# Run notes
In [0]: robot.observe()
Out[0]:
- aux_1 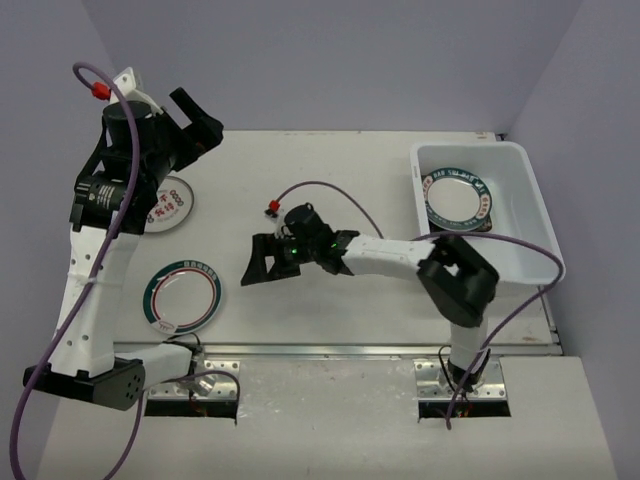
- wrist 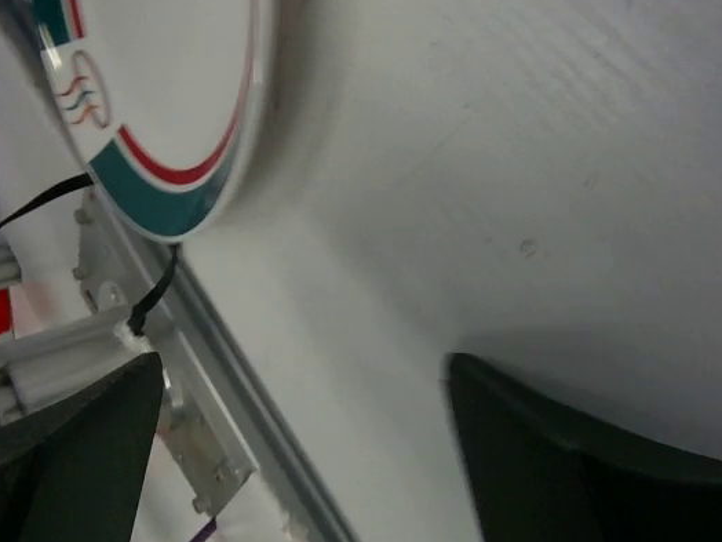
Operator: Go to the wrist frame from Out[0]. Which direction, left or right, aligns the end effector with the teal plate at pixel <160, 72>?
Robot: Left
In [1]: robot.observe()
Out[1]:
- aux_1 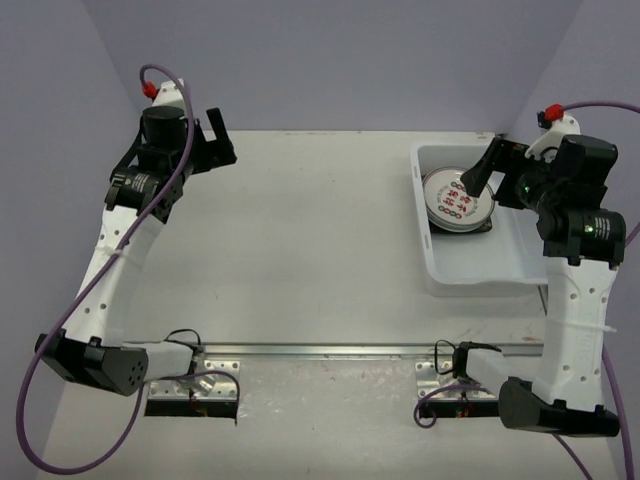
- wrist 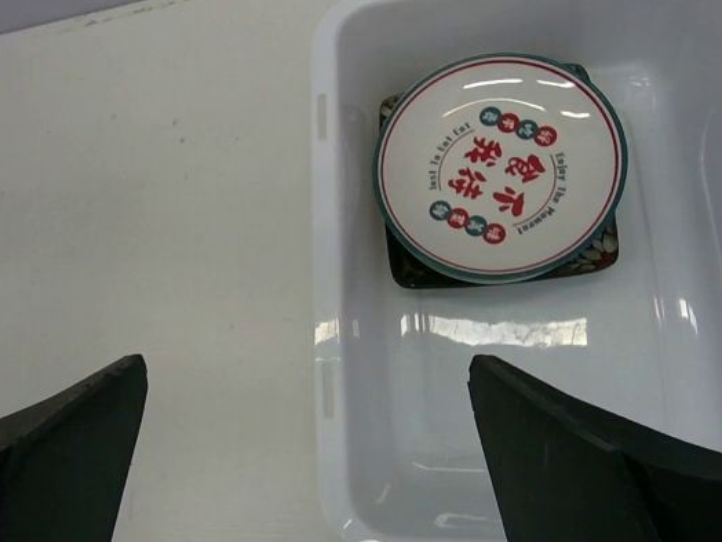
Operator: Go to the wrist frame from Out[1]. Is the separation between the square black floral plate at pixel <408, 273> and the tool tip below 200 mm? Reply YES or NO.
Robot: NO
